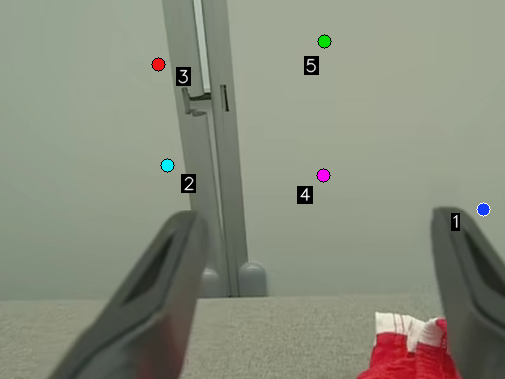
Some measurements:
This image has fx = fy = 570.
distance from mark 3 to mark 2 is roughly 12.7 cm
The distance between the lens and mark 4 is 71.5 cm.
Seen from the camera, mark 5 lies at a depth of 65.1 cm.
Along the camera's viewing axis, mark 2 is 73.0 cm out.
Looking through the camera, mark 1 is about 71.0 cm away.
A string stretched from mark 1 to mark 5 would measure 29.6 cm.
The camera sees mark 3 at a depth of 68.3 cm.
